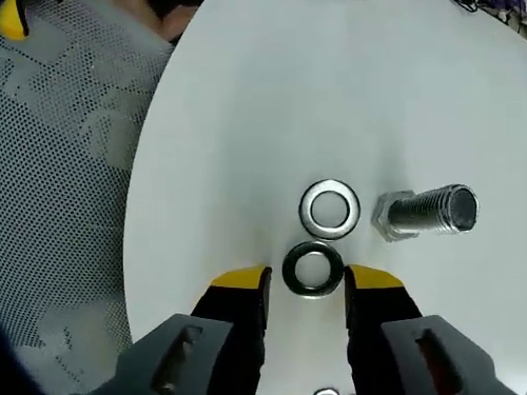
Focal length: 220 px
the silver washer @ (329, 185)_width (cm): 3.7
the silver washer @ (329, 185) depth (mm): 136
